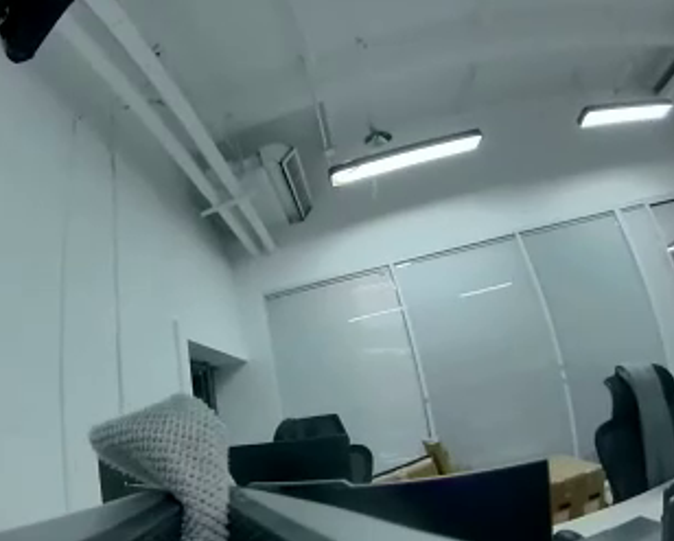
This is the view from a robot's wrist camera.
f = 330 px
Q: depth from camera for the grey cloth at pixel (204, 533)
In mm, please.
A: 69 millimeters.
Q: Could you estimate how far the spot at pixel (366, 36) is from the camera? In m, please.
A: 2.409 meters.
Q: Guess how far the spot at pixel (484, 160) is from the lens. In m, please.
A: 3.425 meters.
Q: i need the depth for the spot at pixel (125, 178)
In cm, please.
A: 161.5 centimeters.
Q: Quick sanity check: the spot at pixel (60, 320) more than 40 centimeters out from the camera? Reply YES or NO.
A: YES.
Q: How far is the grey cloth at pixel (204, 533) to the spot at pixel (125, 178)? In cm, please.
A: 200.6 centimeters.
